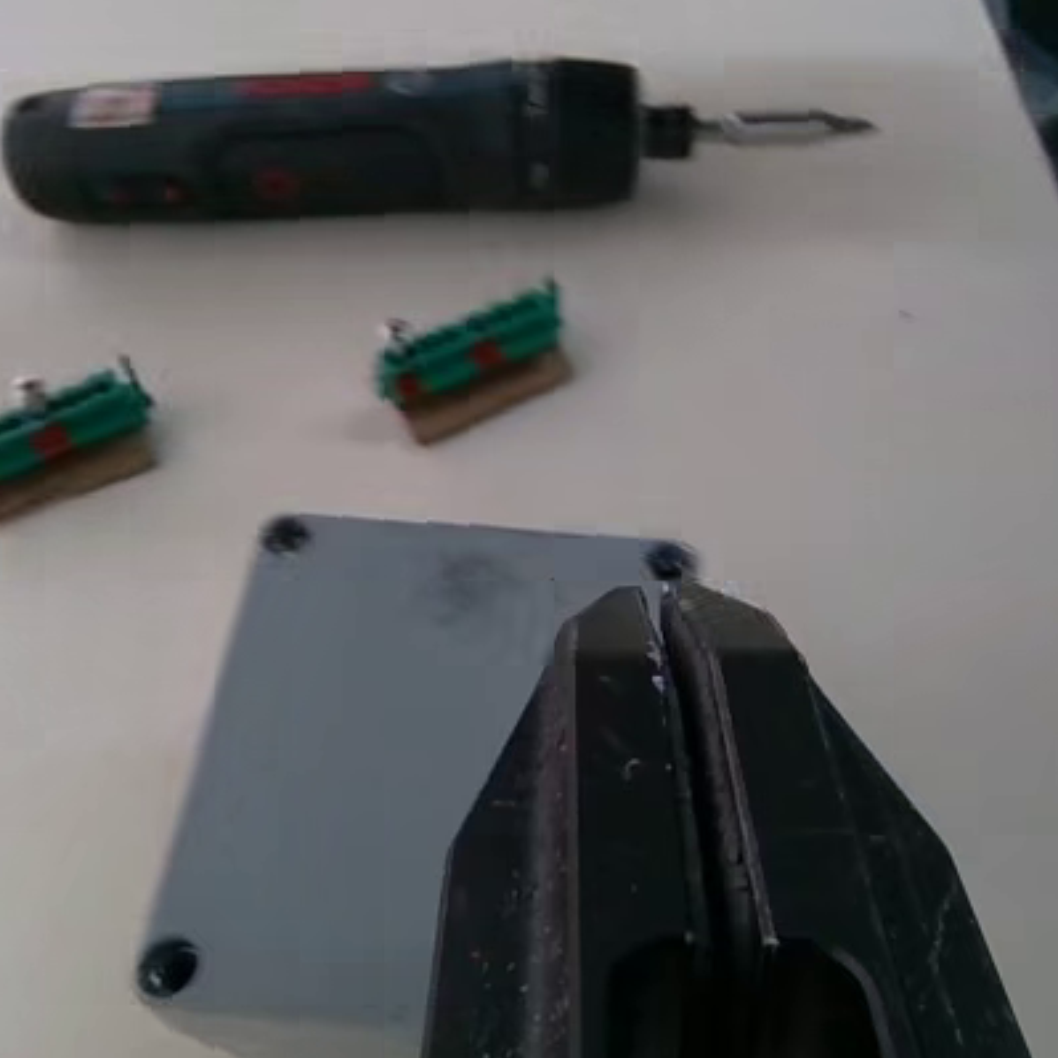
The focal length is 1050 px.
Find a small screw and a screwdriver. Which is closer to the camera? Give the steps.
Small screw: pixel (168, 963), depth ~ 13.8 cm
Screwdriver: pixel (497, 133), depth ~ 26.9 cm
Comparison: 13.8 < 26.9
Answer: small screw
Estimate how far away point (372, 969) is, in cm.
13.4
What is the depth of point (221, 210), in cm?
28.1
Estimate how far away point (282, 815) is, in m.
0.145
